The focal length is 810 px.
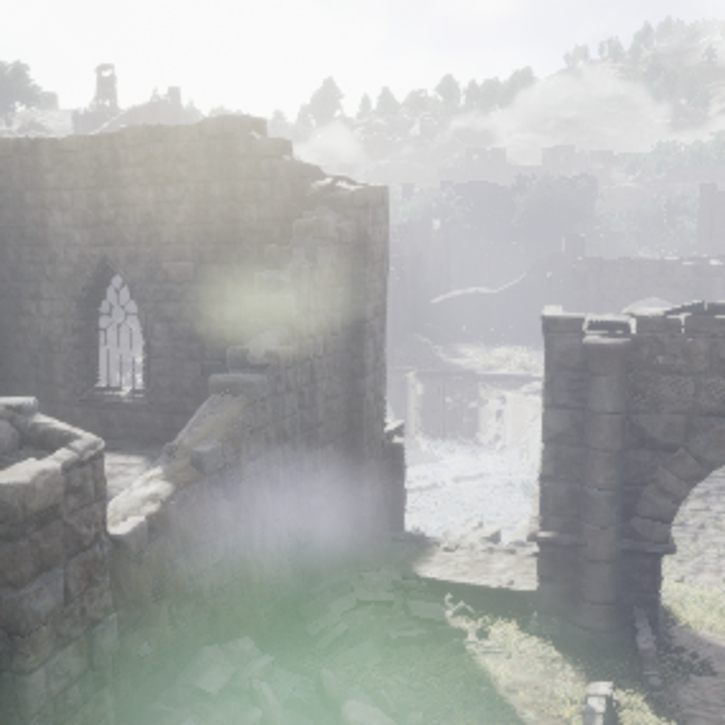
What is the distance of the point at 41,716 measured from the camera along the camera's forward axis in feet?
24.3

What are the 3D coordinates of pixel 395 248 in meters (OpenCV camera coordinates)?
(1.67, -6.69, 48.93)

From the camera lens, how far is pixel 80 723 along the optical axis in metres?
7.98

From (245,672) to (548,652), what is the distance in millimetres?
5711

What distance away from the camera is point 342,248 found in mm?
15311

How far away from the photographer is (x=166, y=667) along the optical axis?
392 inches

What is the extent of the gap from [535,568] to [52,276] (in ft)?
40.8

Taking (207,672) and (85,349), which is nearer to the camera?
(207,672)

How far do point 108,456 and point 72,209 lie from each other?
18.7ft

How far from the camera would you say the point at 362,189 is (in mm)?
15489

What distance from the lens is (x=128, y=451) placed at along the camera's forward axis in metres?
17.4

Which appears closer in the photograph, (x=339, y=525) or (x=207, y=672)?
(x=207, y=672)

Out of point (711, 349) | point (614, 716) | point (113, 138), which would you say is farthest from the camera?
point (113, 138)

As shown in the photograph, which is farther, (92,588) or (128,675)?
(128,675)

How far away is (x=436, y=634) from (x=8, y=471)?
848 cm

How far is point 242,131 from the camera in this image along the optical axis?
16343mm

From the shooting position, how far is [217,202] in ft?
55.2

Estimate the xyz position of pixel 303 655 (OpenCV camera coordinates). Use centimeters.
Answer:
(-97, 462, 1260)

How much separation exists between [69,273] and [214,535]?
9.62m

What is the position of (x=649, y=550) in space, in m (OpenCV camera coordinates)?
(4.61, 3.11, 13.75)

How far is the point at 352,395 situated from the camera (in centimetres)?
1618

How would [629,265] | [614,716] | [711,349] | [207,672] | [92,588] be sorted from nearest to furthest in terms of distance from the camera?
[92,588] → [207,672] → [614,716] → [711,349] → [629,265]

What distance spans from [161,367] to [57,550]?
10580mm
